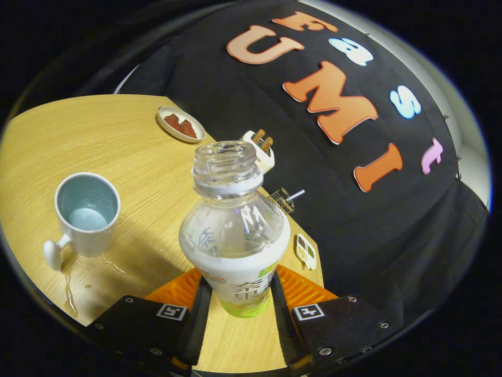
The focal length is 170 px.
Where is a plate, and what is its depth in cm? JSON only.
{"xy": [181, 124], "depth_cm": 55.0}
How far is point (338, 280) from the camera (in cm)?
83.0
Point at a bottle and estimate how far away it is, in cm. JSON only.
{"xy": [235, 230], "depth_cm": 8.1}
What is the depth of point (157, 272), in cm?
20.3
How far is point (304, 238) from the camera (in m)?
0.640
